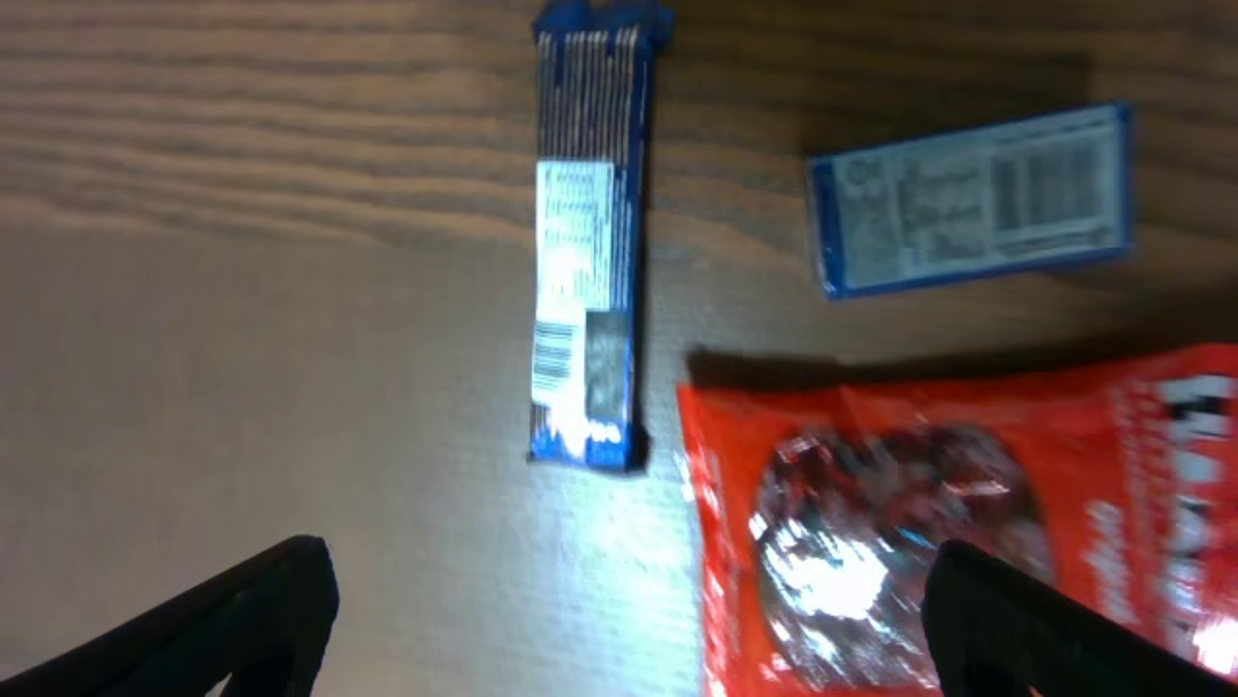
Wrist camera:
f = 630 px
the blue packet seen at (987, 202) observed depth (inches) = 6.3
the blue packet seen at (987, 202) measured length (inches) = 3.1
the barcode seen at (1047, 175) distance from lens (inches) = 6.1
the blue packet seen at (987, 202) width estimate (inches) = 1.5
